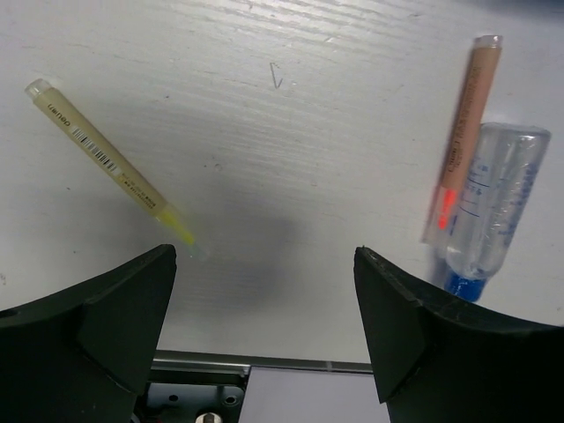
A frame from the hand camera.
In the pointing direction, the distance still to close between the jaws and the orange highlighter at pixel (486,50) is 3.7 inches.
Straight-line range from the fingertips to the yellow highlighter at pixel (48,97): 4.8 inches.
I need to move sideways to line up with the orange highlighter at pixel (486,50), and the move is 4.4 inches right.
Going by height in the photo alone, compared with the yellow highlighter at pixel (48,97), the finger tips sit lower.
